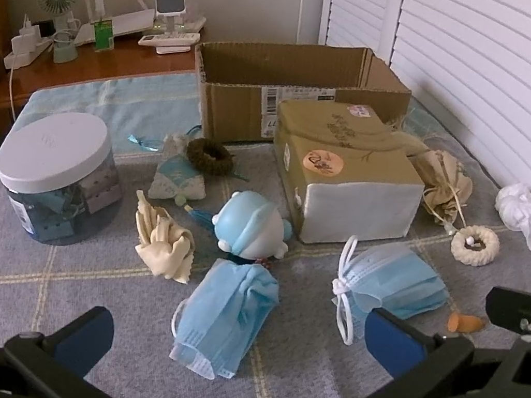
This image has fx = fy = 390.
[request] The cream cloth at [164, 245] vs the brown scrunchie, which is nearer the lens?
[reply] the cream cloth
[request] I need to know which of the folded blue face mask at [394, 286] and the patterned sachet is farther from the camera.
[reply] the patterned sachet
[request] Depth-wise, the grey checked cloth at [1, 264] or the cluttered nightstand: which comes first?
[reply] the grey checked cloth
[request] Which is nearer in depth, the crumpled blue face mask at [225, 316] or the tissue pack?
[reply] the crumpled blue face mask
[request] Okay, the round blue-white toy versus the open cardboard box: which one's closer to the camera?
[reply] the round blue-white toy
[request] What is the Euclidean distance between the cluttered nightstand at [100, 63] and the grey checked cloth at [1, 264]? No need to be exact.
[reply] 600 mm
